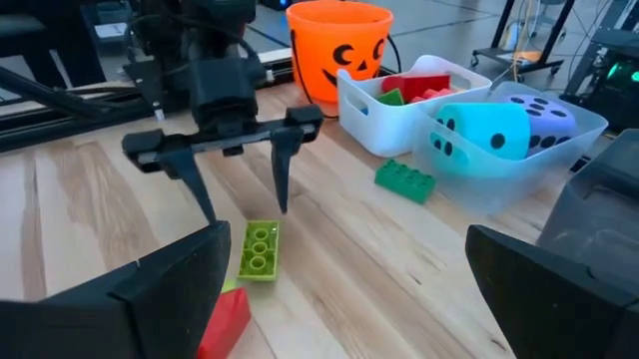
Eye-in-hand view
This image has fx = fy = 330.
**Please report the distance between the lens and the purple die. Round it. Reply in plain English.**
The distance from the camera to the purple die is 14 inches.

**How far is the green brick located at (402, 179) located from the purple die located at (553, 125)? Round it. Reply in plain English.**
The purple die located at (553, 125) lies at a distance from the green brick located at (402, 179) of about 7 inches.

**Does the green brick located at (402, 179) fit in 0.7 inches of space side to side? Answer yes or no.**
no

